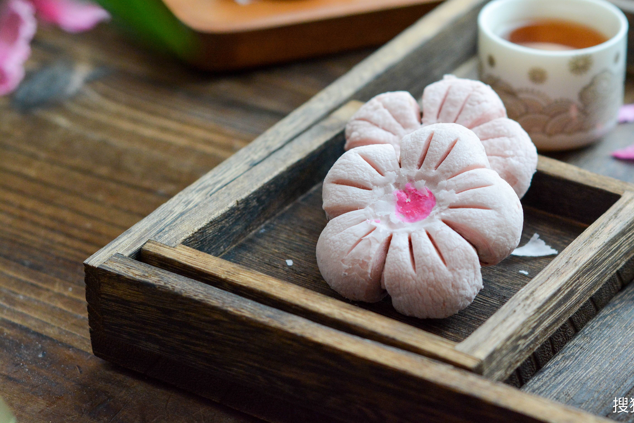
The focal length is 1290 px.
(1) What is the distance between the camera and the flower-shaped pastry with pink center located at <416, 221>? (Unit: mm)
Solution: 420
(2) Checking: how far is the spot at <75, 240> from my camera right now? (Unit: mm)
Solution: 493
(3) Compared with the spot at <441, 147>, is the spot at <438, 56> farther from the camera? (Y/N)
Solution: Y
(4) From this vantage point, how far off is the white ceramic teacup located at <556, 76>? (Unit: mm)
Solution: 501
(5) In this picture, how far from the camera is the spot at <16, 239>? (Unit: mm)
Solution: 492
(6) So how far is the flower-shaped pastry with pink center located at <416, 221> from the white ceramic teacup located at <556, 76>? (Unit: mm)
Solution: 110
